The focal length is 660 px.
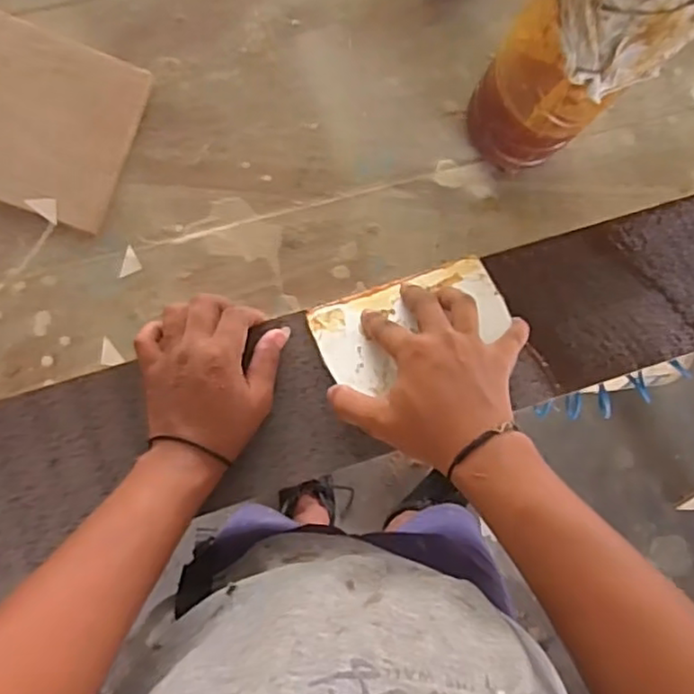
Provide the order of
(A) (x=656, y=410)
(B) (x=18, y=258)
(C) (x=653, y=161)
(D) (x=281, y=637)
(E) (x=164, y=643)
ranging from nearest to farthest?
(D) (x=281, y=637), (E) (x=164, y=643), (B) (x=18, y=258), (C) (x=653, y=161), (A) (x=656, y=410)

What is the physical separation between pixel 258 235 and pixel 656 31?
1.032 feet

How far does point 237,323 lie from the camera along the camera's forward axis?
0.489 m

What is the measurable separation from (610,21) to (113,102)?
1.203 feet

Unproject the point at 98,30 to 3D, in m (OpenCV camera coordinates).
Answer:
(-0.192, -0.247, 0.529)

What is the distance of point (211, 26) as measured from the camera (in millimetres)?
542

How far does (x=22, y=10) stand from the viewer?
523mm

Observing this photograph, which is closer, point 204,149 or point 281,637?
point 281,637

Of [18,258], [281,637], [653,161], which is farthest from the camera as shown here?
[653,161]

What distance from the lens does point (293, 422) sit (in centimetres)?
51.7

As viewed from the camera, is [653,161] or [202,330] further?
[653,161]

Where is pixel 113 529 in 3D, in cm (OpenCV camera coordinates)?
(-14.1, 11.1, 40.4)

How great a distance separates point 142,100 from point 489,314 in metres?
0.320

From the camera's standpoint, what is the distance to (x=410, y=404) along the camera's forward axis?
1.406ft

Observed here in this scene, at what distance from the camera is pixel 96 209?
0.521 m

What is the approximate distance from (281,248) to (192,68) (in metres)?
0.159

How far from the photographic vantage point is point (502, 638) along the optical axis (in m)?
0.352

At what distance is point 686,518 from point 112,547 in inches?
54.33

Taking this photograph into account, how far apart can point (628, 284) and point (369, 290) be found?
22.1 cm

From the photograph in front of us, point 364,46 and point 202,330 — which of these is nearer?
point 202,330

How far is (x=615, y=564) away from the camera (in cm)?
36.3

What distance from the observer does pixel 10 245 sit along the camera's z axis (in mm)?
520

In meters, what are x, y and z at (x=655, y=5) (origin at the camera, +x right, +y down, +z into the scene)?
(0.157, -0.172, 0.330)
